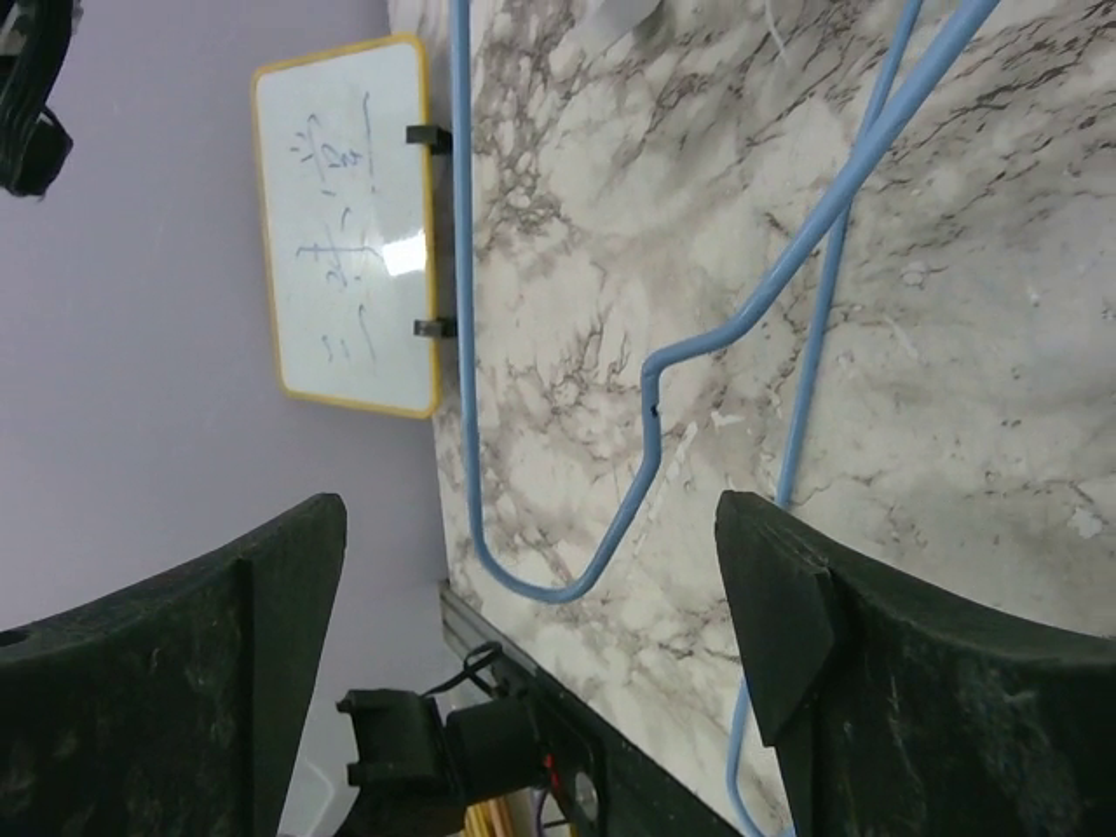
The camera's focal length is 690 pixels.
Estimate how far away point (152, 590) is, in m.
0.093
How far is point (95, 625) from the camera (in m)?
0.080
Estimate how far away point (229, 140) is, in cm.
66.4
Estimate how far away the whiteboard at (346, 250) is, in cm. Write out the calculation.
Actual size ≈ 29.7 cm
Edge pixels: (338, 51), (353, 407)
Size in the image = √((353 − 338)² + (407 − 51)²) = 356 px
Distance from the camera = focal length × actual size / size in the image = 690 × 29.7 / 356 = 57.6 cm
